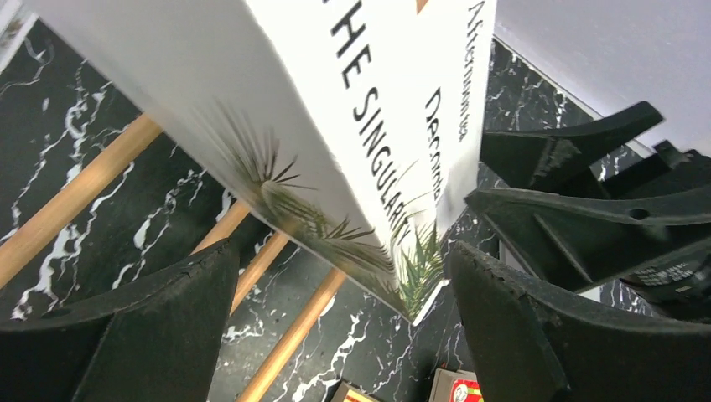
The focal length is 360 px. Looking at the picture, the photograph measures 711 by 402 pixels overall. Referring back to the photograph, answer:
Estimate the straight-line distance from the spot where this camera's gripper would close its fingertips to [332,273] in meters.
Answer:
0.166

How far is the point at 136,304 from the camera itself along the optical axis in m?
0.081

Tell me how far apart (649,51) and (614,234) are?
45.2 centimetres

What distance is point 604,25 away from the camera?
46.4 centimetres

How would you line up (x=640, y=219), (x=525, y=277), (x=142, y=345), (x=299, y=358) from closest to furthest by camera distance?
(x=142, y=345)
(x=525, y=277)
(x=640, y=219)
(x=299, y=358)

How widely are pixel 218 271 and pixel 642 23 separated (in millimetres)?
578

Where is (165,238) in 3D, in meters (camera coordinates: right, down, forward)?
(-0.171, 0.031, 0.336)

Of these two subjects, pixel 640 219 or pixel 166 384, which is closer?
pixel 166 384

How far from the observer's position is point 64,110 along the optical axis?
0.309 m

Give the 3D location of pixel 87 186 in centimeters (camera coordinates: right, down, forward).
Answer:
(-15.2, -1.1, 20.8)

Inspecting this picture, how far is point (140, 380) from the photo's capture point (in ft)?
0.262

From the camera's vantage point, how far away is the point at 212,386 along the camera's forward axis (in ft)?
1.137

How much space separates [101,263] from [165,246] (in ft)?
0.174

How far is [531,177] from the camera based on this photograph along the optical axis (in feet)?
0.886

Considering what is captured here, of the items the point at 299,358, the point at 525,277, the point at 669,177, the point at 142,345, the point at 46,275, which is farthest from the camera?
the point at 299,358

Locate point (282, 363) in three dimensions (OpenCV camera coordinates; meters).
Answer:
(-0.052, 0.125, 0.282)

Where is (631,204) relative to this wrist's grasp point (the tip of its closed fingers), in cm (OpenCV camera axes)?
(14.3, -1.8, 2.8)

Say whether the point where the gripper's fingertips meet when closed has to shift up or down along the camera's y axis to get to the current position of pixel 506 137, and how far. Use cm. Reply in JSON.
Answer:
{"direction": "up", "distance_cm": 6.5}

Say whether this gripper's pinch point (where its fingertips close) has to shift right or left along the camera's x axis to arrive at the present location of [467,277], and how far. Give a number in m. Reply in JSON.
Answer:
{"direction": "right", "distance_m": 0.044}

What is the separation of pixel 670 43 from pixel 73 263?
2.342ft

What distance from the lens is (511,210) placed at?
0.198m

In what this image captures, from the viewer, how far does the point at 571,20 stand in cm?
47.5

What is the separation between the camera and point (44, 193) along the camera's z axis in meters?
0.301

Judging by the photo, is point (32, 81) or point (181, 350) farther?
point (32, 81)

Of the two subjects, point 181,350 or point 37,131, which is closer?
point 181,350

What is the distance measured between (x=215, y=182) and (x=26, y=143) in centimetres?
15.2

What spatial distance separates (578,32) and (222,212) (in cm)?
51.7
